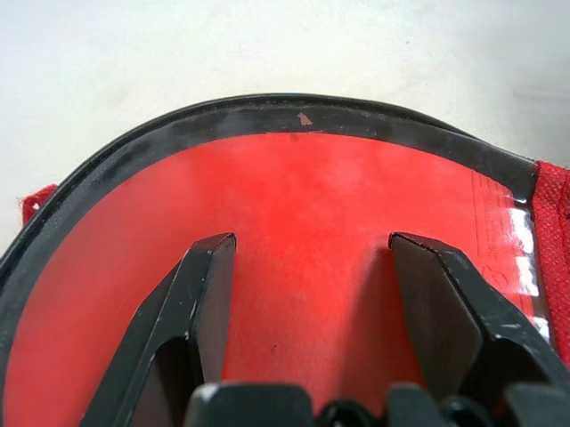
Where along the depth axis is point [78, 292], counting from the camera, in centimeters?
roughly 10.6 cm
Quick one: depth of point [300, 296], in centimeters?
roughly 10.3 cm
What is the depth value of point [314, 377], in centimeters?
roughly 8.9 cm
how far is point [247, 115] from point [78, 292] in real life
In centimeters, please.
roughly 9.2 cm
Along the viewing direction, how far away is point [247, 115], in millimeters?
roughly 150 mm
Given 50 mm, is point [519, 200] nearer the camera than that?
no
